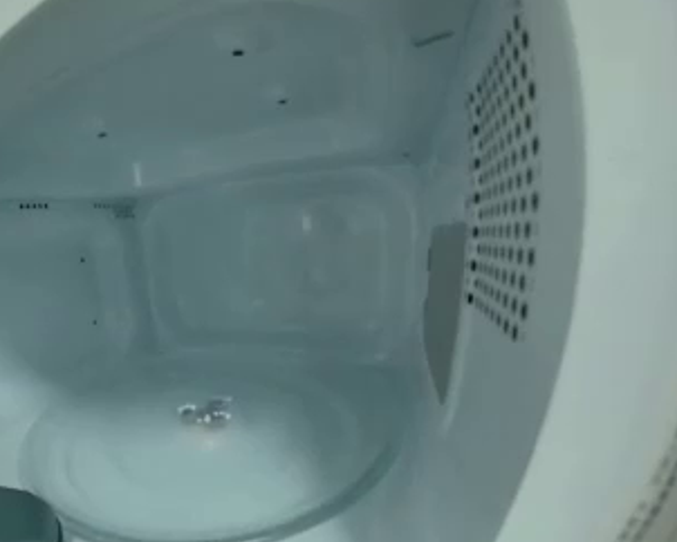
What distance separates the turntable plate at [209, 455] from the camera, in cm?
17.1 cm

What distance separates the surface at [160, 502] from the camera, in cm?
12.5 cm

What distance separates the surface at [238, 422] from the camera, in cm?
21.0 cm

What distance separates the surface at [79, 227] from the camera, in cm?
25.7 cm

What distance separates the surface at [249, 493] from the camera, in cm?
14.2 cm

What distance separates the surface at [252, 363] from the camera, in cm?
30.9 cm

